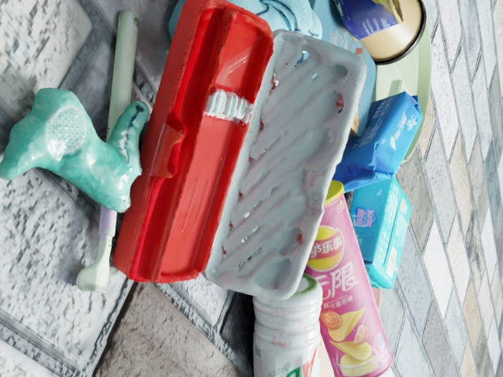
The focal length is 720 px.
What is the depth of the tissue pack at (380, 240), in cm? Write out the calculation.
Edge pixels: (363, 187), (393, 288)
Actual size parallel to the image plane ≈ 12.6 cm
Apparent size = √((393 − 363)² + (288 − 187)²) = 105 px
Depth = focal length × actual size ÷ apparent size = 720 × 12.6 ÷ 105 = 86.4 cm
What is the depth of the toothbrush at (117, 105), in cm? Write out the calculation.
Edge pixels: (133, 14), (90, 291)
Actual size parallel to the image plane ≈ 18.7 cm
Apparent size = √((133 − 90)² + (291 − 14)²) = 280 px
Depth = focal length × actual size ÷ apparent size = 720 × 18.7 ÷ 280 = 48.1 cm
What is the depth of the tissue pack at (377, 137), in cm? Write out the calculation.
Edge pixels: (405, 91), (346, 191)
Actual size parallel to the image plane ≈ 12.9 cm
Apparent size = √((405 − 346)² + (191 − 91)²) = 116 px
Depth = focal length × actual size ÷ apparent size = 720 × 12.9 ÷ 116 = 80.1 cm
